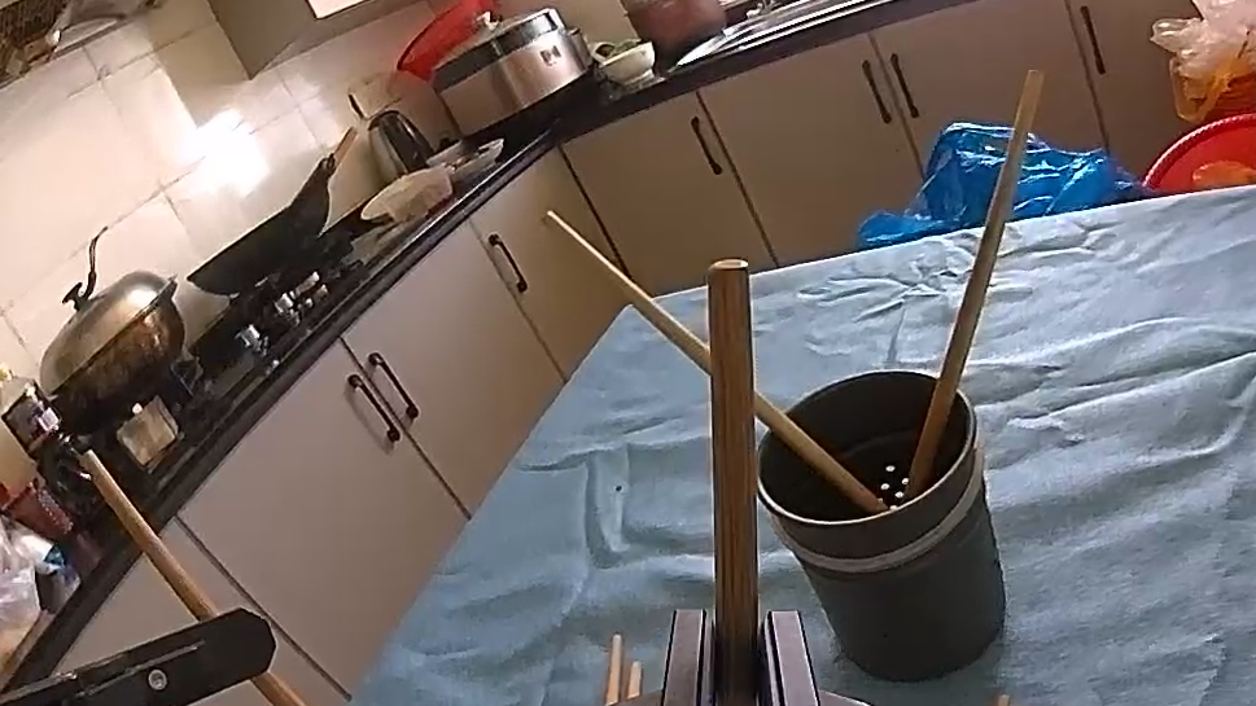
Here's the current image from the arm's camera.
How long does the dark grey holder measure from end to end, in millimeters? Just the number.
122
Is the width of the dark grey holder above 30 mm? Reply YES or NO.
YES
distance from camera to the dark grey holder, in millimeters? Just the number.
257
